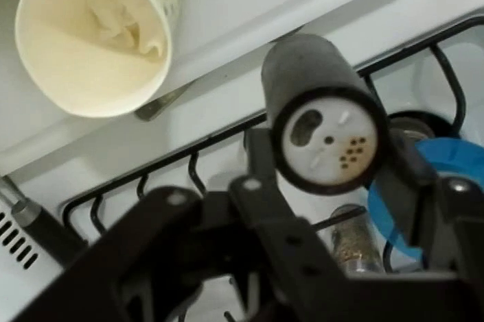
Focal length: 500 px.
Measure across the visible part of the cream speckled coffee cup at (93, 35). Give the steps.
Actual size ~ 8.5 cm
Opposite edges: (14, 35), (175, 35)
Size in pixels = 175 - 14 = 161 px
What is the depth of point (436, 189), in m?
0.125
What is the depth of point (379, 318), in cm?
7.8
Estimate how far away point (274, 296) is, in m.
0.089
